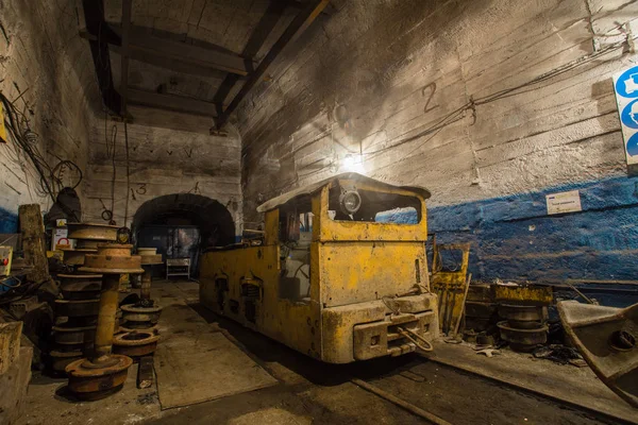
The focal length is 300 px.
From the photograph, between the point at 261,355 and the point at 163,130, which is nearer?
the point at 261,355

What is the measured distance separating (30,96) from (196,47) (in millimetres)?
4642

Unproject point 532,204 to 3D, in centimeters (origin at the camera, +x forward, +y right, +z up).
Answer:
(408, 290, 11)

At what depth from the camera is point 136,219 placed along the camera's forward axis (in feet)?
37.4

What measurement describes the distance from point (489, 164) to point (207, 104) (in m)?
10.6

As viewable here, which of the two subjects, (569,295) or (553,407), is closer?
(553,407)

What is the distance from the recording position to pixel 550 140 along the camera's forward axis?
3.96m

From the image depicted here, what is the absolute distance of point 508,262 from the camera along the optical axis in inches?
169

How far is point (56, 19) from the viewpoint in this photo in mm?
5637

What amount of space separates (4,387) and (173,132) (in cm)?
1141

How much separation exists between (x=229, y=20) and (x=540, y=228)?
871 centimetres

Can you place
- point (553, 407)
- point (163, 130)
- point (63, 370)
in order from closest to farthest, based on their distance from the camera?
point (553, 407) → point (63, 370) → point (163, 130)

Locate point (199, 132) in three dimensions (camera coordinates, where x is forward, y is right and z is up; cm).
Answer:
(1225, -488, 328)

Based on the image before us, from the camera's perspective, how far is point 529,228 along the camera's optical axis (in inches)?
162

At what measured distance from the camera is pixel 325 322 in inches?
101

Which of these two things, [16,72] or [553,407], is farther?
[16,72]

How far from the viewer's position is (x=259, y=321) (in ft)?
12.2

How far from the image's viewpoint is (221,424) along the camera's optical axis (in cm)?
208

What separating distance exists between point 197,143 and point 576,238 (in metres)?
12.1

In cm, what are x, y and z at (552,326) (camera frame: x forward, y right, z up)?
(365, 284, -139)

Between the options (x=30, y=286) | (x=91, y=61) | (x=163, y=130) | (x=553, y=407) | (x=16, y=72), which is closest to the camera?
(x=553, y=407)

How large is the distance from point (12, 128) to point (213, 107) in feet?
26.7

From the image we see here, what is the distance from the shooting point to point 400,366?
3051 mm
